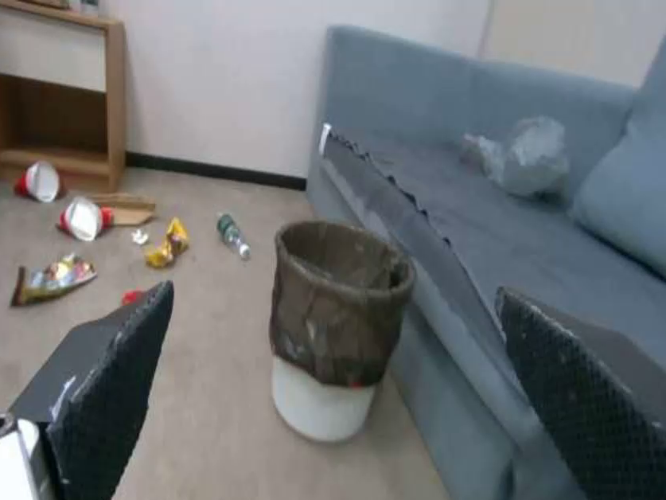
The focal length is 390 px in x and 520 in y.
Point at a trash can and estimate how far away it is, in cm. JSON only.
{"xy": [336, 318], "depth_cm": 61.1}
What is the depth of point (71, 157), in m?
1.407
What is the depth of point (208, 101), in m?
1.640
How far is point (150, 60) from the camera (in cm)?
154.5
